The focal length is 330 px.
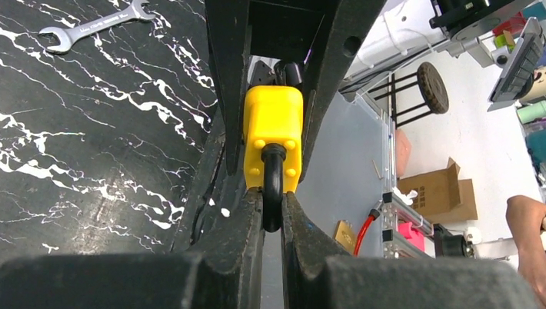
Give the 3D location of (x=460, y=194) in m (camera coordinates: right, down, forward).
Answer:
(1.220, 0.258, 2.135)

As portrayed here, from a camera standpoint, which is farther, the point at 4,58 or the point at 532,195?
the point at 532,195

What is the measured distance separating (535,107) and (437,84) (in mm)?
1014

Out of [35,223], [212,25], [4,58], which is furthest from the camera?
[4,58]

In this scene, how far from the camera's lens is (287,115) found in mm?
141

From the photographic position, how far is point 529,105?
8.078 ft

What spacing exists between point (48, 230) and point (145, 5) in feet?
1.185

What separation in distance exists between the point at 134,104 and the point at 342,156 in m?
0.511

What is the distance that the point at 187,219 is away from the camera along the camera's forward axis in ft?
1.548

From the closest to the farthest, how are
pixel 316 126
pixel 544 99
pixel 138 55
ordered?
pixel 316 126
pixel 138 55
pixel 544 99

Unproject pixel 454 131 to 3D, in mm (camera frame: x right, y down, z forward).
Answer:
(1424, -178, 2580)

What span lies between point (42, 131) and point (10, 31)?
0.122 metres

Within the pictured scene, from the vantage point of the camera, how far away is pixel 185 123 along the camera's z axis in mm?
515

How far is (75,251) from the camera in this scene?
362 millimetres

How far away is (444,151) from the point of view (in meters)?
2.559

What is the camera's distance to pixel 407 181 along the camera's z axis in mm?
2464

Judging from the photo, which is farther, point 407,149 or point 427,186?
point 407,149

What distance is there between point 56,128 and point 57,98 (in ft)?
0.129

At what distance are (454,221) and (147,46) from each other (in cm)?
227.9

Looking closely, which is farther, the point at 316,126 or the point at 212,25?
the point at 316,126

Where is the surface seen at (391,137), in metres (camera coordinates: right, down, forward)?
(0.380, -0.056, 1.064)

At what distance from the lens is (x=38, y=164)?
36.1cm

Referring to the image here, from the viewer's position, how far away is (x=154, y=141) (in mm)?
469
